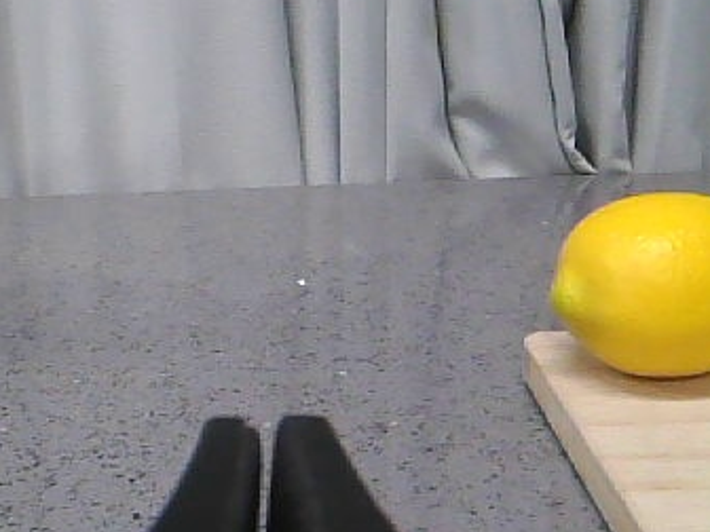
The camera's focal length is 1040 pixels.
Q1. My fingers vs the lemon at (x=677, y=279): how far apart, left to right in cm? Format: JSON Positive means right.
A1. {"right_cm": 13.6}

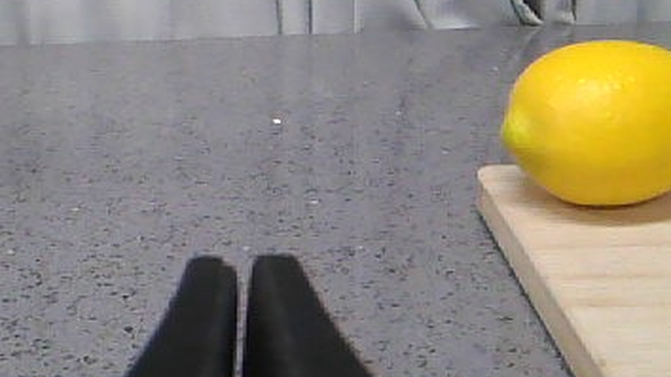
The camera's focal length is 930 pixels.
Q2. My fingers vs the lemon at (x=611, y=122): how far apart, left to right in cm? Format: JSON Count right as positive.
A2. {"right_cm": 13.6}

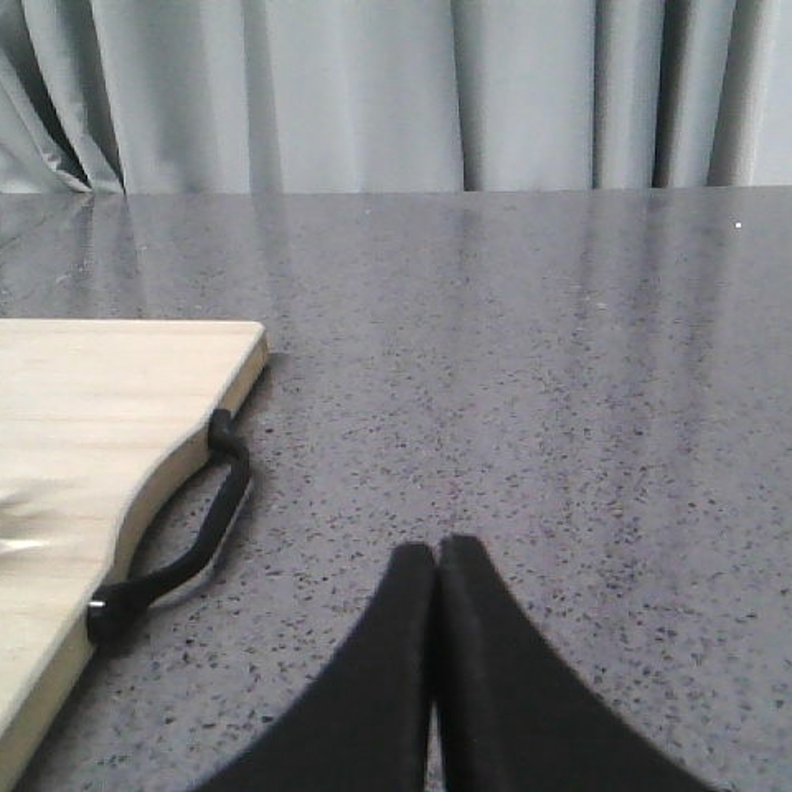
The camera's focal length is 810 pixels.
Q3. My fingers vs the black strap handle at (x=119, y=603): how far apart, left to right in cm? Format: JSON Use signs: + is right.
A3. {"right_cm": -8.4}

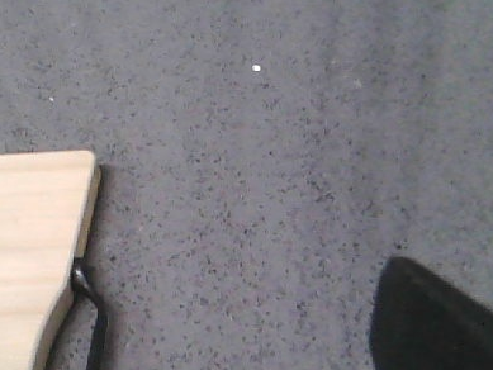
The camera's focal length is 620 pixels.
Q4. My fingers vs the black strap handle at (x=79, y=281): how far apart, left to right in cm? Format: JSON Use signs: + is right.
A4. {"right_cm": -4.1}

